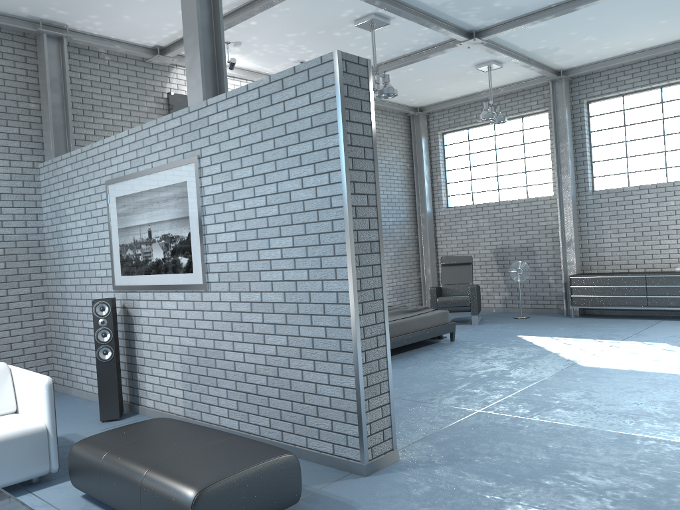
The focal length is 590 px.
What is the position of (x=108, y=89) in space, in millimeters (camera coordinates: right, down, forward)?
(-2795, -1993, 7113)

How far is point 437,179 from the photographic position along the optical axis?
11.6m

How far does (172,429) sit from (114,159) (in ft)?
9.37

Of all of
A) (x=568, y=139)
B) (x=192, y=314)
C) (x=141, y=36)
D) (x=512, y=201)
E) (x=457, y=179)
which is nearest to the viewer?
(x=192, y=314)

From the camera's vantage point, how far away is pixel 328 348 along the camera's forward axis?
11.8ft

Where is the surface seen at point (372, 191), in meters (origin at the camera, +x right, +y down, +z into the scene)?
(0.20, -0.39, 3.61)

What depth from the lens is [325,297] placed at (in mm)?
3605

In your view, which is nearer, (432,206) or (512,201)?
(512,201)

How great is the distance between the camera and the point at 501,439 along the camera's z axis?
3935 mm

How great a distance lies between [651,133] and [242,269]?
7696mm

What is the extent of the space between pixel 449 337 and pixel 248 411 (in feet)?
15.3

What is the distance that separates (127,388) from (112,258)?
120cm

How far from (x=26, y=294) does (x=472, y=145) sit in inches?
318

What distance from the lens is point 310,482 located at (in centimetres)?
342

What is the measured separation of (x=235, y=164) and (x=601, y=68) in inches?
289

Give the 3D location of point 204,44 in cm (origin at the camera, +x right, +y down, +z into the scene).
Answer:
(-104, -163, 454)

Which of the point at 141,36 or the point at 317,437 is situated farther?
the point at 141,36

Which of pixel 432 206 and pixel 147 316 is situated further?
pixel 432 206

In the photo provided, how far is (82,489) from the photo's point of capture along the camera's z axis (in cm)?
331

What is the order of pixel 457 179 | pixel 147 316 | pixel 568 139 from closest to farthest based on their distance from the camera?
pixel 147 316 < pixel 568 139 < pixel 457 179

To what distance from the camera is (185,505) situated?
8.48 feet

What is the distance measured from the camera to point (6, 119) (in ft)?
20.6

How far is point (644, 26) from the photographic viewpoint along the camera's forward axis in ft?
25.5
